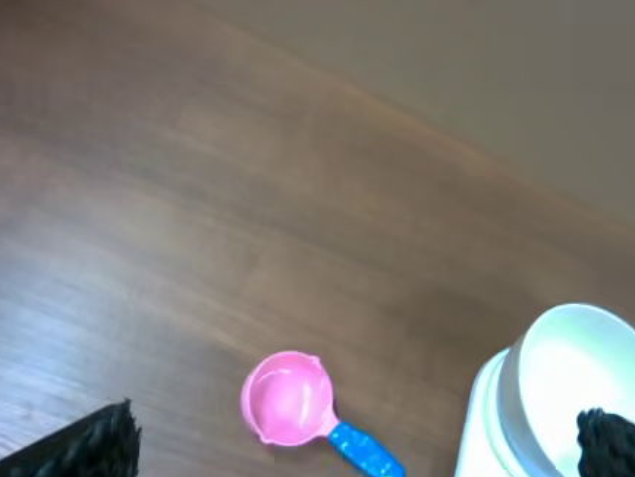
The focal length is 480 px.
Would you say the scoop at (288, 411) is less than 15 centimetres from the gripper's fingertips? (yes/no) no
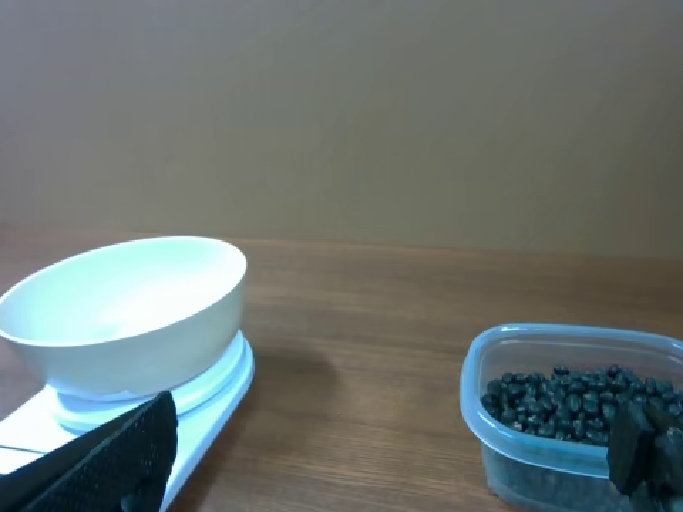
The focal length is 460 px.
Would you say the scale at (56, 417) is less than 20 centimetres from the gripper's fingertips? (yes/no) no
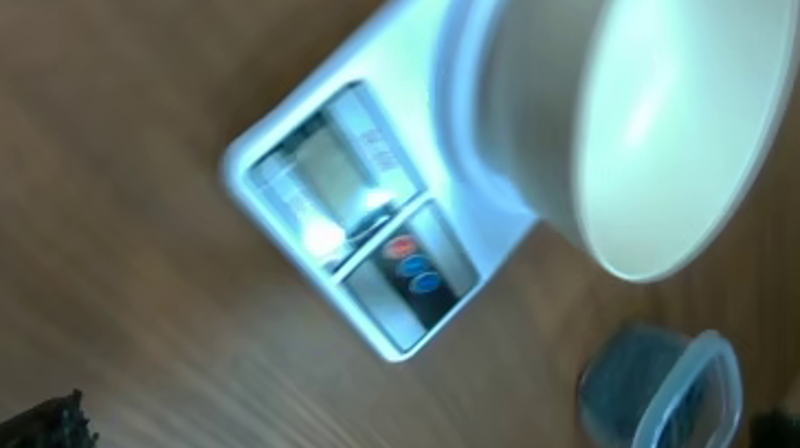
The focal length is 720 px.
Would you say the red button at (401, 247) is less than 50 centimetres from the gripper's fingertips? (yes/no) yes
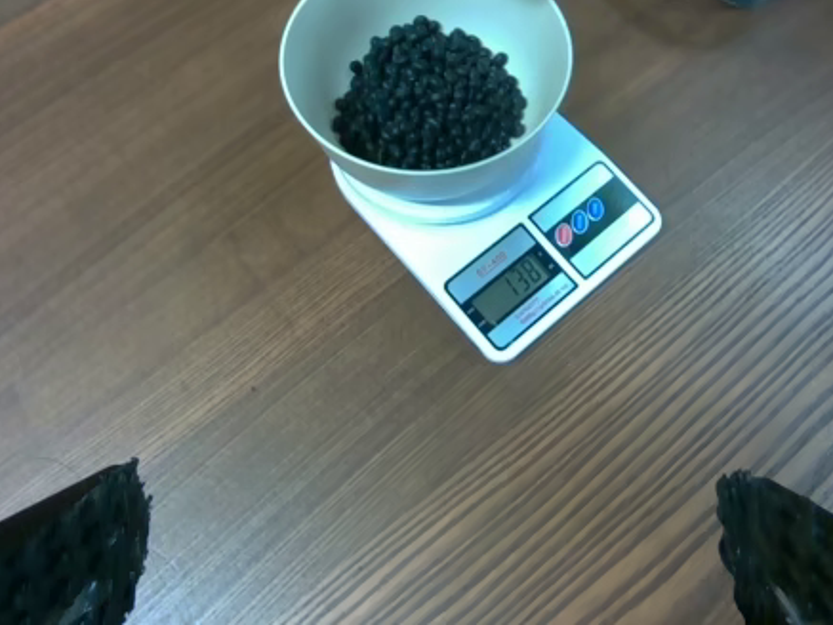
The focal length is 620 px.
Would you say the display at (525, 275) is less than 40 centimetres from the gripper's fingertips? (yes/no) yes
